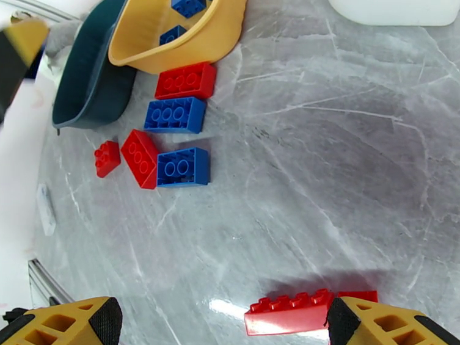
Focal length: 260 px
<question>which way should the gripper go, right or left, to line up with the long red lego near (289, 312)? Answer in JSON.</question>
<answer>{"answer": "right"}</answer>
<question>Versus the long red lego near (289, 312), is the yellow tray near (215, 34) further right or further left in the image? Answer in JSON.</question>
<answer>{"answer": "left"}</answer>
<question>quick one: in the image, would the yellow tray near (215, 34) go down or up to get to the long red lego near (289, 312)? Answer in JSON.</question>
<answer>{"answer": "down"}</answer>
